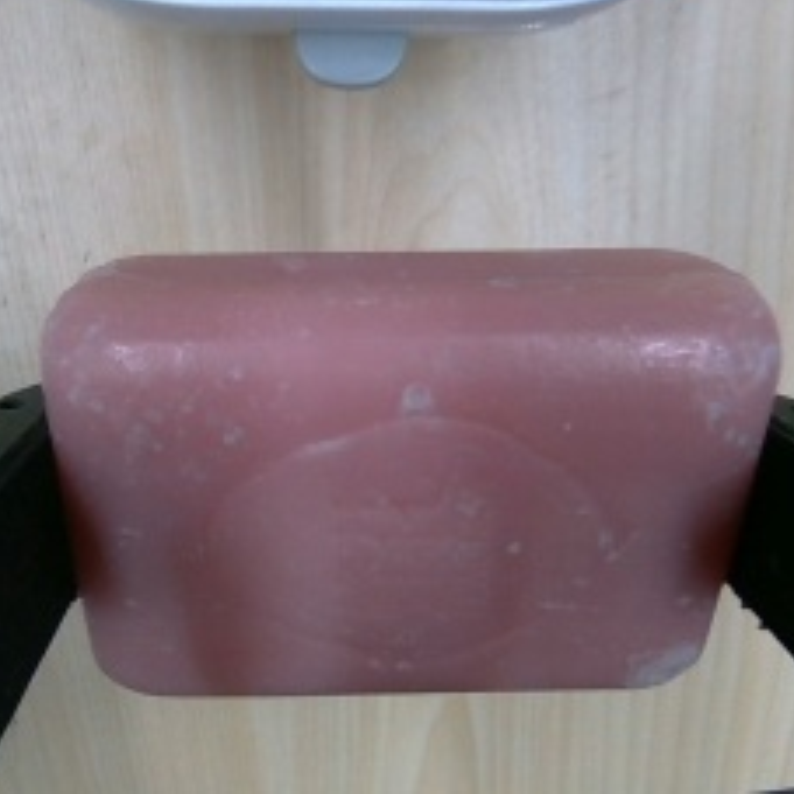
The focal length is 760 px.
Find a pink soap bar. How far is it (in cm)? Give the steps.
Location: (410, 452)
Edges: (65, 477), (754, 468)
Size in the image = sqrt((754 - 65)^2 + (477 - 468)^2) = 689 px
True size: about 7.3 cm
Distance from the camera = focal length * true size / size in the image = 760 * 7.3 / 689 = 8.1 cm
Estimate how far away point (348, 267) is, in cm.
8.0
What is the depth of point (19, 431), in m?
0.08
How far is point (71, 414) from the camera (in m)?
0.08
